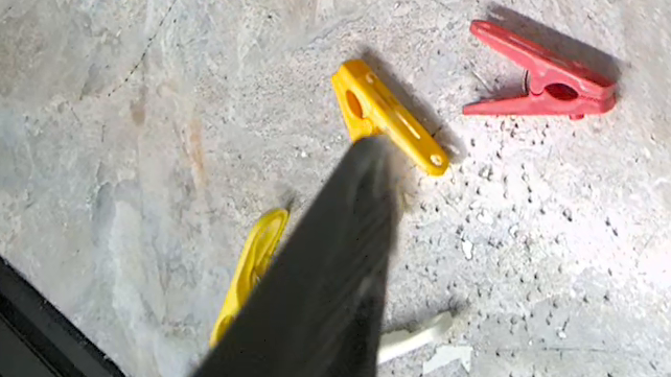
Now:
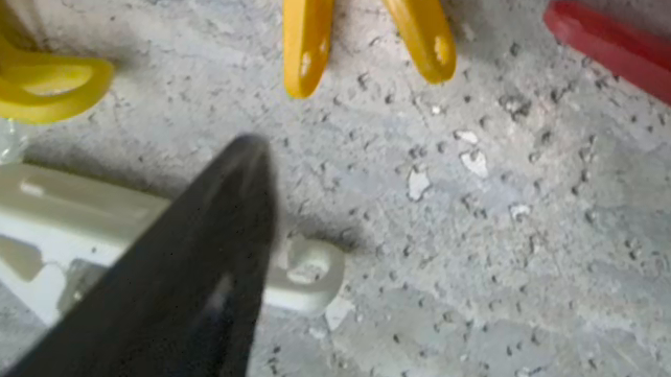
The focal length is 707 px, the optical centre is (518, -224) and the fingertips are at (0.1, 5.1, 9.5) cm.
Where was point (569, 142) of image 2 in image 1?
[515, 175]
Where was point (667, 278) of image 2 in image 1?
[590, 220]
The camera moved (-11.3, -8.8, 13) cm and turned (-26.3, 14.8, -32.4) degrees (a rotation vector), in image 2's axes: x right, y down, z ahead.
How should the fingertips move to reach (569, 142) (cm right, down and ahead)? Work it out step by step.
Same point in image 1: (515, 175)
Lens distortion: small
Without the rotation = (515, 175) rotated by (26.3, -14.8, 32.4) degrees = (229, -267)
Parallax in y = -267 − 142 = -409 px
Pixels from centre = -267 − (-224) = -43 px
Depth = (focal length × move down − pixels from centre × move ahead) ÷ parallax = (707 × (-8.8) − (-43) × 13) ÷ (-409) = (-6221.6 − (-559)) ÷ (-409) = -5662.6 ÷ (-409) = 13.8 cm
Right of the camera ≈ 1.0 cm
Down from the camera ≈ 6.7 cm
From the fingertips = (right, down, depth) − fingertips = (1.0, 6.7, 13.8) − (0.1, 5.1, 9.5) = (0.9, 1.6, 4.3) cm
Is that point where the fingertips would close? no
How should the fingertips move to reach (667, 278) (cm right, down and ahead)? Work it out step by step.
Same point in image 1: (590, 220)
Lens distortion: small
Without the rotation = (590, 220) rotated by (26.3, -14.8, 32.4) degrees = (276, -204)
Parallax in y = -204 − 278 = -482 px
Pixels from centre = -204 − (-224) = 20 px
Depth = (focal length × move down − pixels from centre × move ahead) ÷ parallax = (707 × (-8.8) − 20 × 13) ÷ (-482) = (-6221.6 − 260) ÷ (-482) = -6481.6 ÷ (-482) = 13.4 cm
Right of the camera ≈ 2.8 cm
Down from the camera ≈ 8.9 cm
From the fingertips = (right, down, depth) − fingertips = (2.8, 8.9, 13.4) − (0.1, 5.1, 9.5) = (2.7, 3.8, 3.9) cm
Is that point where the fingertips would close? no
